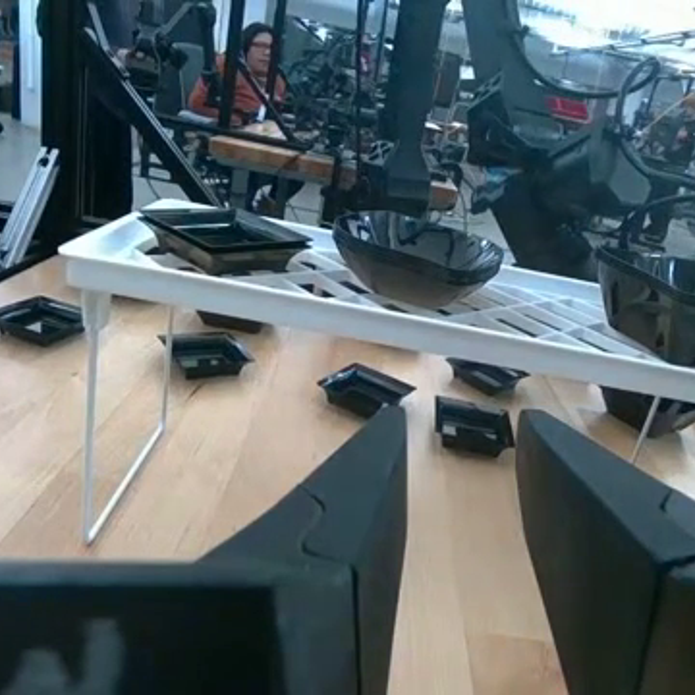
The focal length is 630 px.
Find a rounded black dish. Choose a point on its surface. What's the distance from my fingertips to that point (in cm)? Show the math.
Where the fingertips would meet: pixel (463, 456), depth ≈ 10.9 cm
Rounded black dish: pixel (421, 261), depth ≈ 26.1 cm
Forward = object depth - fingertip depth = 26.1 - 10.9 = 15.2 cm
Right of the fingertips ≈ -0.2 cm
Down from the fingertips ≈ -5.5 cm
Total distance = √(forward² + right² + down²) = √(15.2² + (-0.2)² + (-5.5)²) = 16.2 cm
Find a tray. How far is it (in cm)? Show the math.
Pixel: (485, 385)
Opposite edges: (454, 373), (516, 385)
Apparent span = √((516 - 454)² + (385 - 373)²) = 63 px
True span ≈ 5.8 cm
Distance from the camera = focal length × true span / apparent span = 630 × 5.8 / 63 = 58.0 cm
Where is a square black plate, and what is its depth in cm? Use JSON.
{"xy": [472, 425], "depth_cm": 47.7}
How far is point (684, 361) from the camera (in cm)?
28.2
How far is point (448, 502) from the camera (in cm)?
38.9
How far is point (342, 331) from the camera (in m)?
0.26
